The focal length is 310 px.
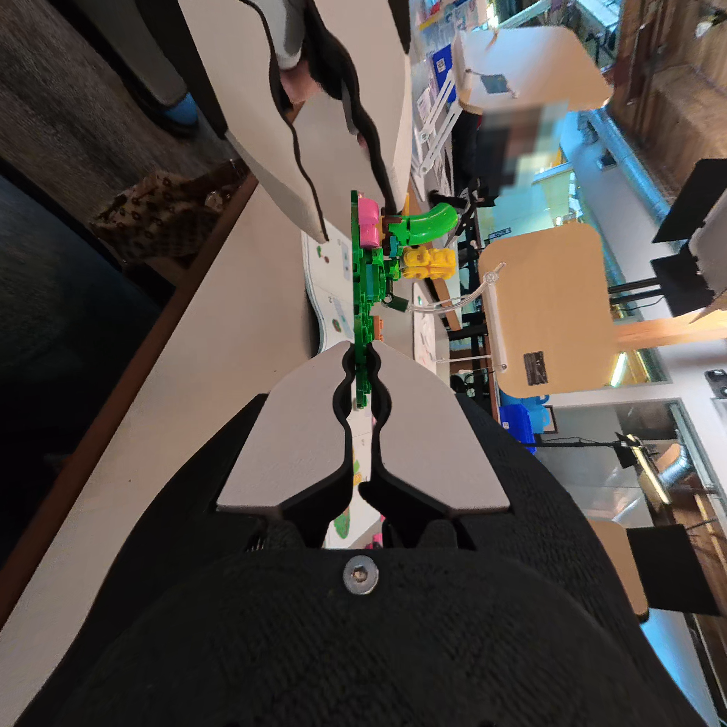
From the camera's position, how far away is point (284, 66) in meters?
0.154

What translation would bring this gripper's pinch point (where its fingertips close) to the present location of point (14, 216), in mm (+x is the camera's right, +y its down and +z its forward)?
(-266, -104, 88)

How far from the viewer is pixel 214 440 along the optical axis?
0.079 m

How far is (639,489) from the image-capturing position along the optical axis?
10.186ft

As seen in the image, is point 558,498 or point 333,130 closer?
point 558,498

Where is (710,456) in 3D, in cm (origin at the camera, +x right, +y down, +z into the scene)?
(337.3, 90.3, 296.4)

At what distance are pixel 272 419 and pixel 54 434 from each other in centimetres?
33.5

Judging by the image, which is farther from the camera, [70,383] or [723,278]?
[723,278]

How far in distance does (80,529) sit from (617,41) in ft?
23.987

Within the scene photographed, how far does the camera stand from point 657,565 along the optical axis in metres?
1.234

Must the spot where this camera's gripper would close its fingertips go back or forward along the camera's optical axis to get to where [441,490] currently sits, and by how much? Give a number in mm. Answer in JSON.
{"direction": "back", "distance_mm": 77}

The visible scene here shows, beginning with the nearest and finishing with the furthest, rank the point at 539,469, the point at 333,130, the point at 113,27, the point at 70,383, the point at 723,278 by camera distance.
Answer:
the point at 539,469
the point at 113,27
the point at 70,383
the point at 333,130
the point at 723,278

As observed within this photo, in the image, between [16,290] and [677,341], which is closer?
[16,290]

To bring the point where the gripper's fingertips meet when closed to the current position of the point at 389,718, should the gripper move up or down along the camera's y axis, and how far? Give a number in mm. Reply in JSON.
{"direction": "down", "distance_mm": 51}

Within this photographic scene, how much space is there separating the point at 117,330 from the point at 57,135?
0.839 meters

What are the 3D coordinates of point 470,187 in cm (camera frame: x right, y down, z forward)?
(27.8, -45.9, 79.5)

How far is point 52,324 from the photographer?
0.250 metres

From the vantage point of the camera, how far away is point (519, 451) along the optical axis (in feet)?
0.250

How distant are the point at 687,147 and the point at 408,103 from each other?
20.760ft

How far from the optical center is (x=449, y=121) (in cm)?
59.6

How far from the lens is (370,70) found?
0.121 m

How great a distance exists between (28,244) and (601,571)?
1.234 ft

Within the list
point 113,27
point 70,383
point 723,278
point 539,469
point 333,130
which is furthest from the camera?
point 723,278

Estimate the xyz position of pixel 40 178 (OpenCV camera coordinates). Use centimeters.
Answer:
(-73.9, -42.3, 69.8)

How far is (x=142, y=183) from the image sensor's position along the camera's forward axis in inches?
20.80

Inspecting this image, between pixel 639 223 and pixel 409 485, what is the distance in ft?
20.174

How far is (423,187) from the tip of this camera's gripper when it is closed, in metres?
0.731
